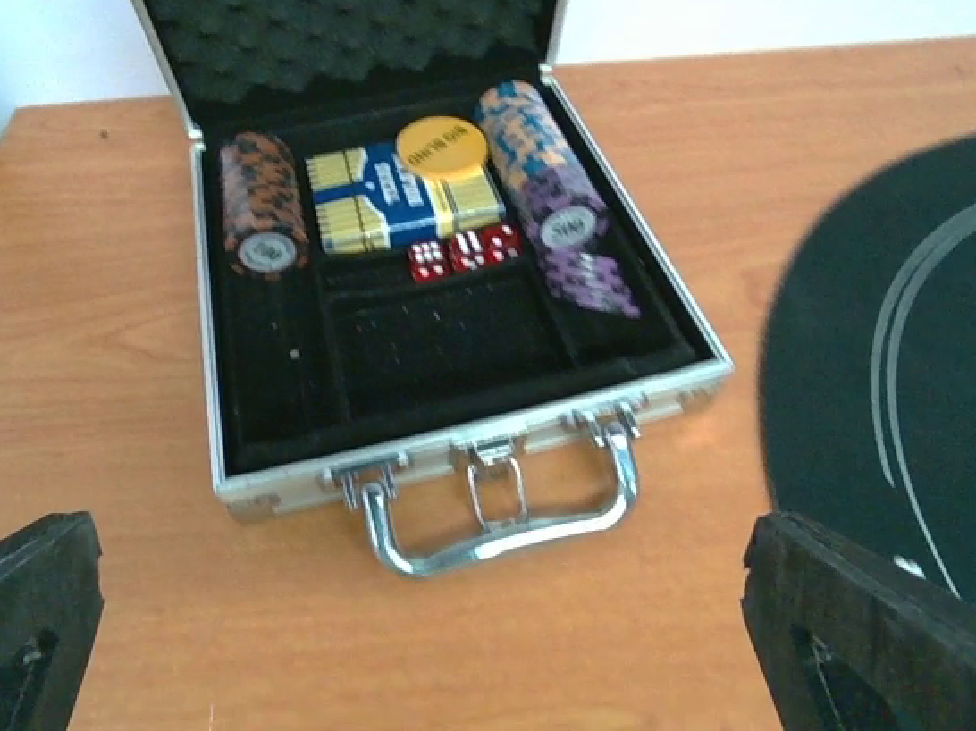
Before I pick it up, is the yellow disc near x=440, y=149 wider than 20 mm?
Yep

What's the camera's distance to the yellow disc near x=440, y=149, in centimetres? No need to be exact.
36 cm

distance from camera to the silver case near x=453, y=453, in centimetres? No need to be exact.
27 cm

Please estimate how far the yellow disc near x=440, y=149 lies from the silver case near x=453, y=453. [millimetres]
169 mm

